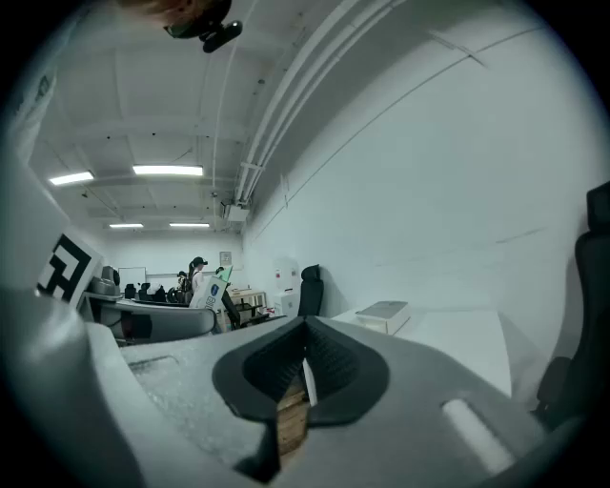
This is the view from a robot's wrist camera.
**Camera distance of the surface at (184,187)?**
284.5 centimetres

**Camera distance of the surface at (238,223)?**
501.0 centimetres

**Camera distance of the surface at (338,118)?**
120.1 centimetres

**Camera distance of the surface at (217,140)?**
216.3 centimetres

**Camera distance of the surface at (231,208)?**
339.7 centimetres

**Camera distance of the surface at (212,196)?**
269.8 centimetres

